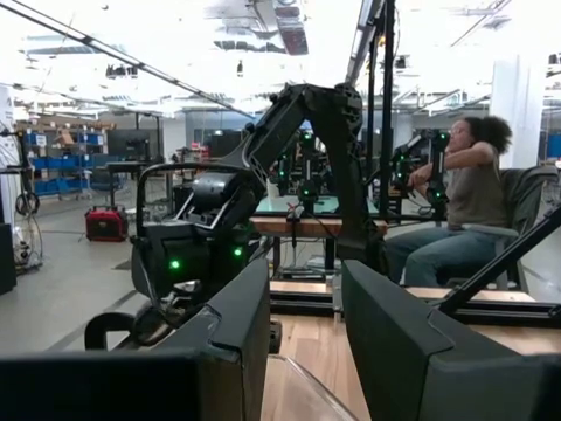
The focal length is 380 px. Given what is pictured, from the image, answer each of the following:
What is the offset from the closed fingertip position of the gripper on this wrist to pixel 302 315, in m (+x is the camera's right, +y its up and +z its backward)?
(0.031, -0.182, -0.620)

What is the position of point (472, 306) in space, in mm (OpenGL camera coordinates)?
(366, -184, -714)

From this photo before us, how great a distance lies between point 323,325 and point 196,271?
1.157 ft

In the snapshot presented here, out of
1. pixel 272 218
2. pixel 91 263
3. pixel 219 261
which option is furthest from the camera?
pixel 91 263

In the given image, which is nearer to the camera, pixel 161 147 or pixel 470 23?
pixel 470 23

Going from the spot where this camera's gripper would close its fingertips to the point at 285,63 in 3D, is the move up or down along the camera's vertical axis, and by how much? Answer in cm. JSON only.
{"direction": "up", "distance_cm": 213.4}

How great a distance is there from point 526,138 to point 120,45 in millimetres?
5406

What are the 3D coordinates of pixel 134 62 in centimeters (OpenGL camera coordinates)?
(-205.8, 209.0, -532.7)

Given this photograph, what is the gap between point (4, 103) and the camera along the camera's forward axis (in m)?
4.872

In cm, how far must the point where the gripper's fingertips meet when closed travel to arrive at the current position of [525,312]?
74.6

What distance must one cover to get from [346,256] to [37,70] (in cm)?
604.9

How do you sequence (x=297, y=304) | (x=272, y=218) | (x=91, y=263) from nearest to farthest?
1. (x=297, y=304)
2. (x=272, y=218)
3. (x=91, y=263)

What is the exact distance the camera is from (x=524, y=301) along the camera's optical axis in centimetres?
73.7

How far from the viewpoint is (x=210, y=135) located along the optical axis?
566.0 centimetres

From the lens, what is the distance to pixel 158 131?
5.633 m

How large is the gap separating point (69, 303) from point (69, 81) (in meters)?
3.768

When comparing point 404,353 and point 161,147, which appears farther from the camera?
point 161,147

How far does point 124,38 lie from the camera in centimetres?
505.9

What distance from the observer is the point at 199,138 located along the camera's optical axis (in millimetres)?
5709

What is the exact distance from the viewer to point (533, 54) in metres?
4.372

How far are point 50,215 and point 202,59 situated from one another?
130.00 inches

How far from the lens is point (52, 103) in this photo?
5.303 meters

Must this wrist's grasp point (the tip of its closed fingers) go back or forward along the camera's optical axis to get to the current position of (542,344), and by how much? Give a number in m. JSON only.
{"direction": "forward", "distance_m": 0.503}

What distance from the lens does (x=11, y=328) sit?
8.530 feet

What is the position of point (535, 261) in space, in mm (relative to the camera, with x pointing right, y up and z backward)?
(2452, -489, -3593)

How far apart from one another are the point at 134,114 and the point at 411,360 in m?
6.117
